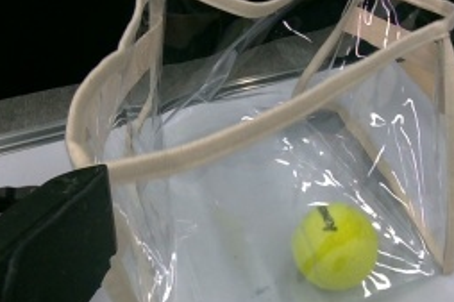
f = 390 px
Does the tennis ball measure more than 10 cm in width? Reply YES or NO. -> NO
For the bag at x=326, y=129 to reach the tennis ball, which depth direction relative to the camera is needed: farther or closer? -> closer
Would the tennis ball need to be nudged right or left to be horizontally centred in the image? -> left
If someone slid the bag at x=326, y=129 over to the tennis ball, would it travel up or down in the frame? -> down
